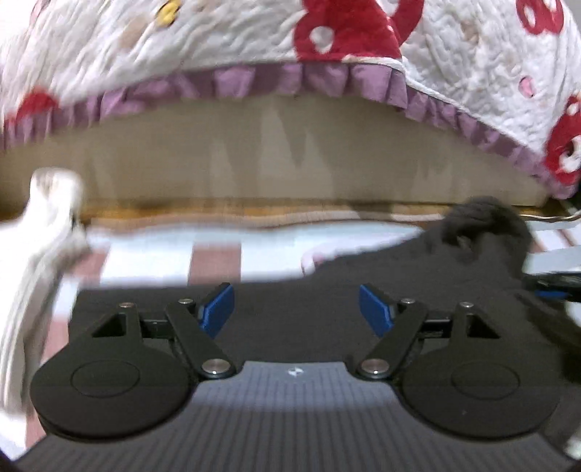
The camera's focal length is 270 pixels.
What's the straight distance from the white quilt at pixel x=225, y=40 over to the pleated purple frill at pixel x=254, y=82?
~6.0 cm

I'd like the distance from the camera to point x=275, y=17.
~21.3 cm

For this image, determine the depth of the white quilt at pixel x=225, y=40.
~22.8 cm

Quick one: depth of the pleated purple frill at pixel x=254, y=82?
~26.6 cm

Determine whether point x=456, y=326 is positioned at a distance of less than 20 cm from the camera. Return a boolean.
true

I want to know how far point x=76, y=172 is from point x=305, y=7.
~45.4 cm

